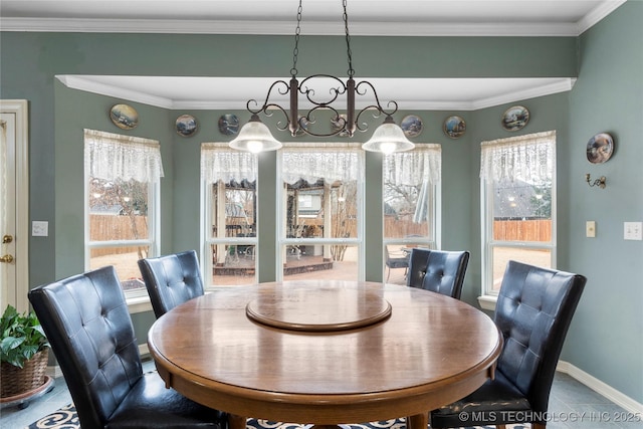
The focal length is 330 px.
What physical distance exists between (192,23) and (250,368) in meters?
2.44

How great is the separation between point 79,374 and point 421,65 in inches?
105

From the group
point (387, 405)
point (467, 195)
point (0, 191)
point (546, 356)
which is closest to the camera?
point (387, 405)

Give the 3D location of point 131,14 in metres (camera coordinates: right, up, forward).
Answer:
(-1.35, 1.42, 2.33)

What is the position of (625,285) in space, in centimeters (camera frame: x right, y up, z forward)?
(193, -45, 210)

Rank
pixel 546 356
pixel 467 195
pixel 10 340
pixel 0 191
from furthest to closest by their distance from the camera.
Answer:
pixel 467 195 > pixel 0 191 > pixel 10 340 > pixel 546 356

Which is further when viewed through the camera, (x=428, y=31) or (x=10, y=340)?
(x=428, y=31)

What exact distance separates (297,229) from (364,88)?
140 cm

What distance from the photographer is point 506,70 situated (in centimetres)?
247

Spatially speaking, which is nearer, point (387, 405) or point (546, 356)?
point (387, 405)

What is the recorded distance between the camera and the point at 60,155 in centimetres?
247

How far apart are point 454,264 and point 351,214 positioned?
124cm

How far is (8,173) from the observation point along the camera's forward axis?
2.43 m

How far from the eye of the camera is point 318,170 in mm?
3086

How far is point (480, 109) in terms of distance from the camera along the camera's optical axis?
3.02m

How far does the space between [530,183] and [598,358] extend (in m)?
1.36

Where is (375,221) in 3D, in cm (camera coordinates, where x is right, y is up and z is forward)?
(51, -7, 310)

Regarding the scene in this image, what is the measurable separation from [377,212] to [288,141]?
1061 millimetres

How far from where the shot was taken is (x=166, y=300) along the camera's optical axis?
181cm

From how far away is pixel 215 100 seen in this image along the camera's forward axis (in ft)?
9.94

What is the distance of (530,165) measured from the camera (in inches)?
107

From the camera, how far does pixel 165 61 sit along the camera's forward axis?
7.98 feet

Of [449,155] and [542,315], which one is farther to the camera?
[449,155]
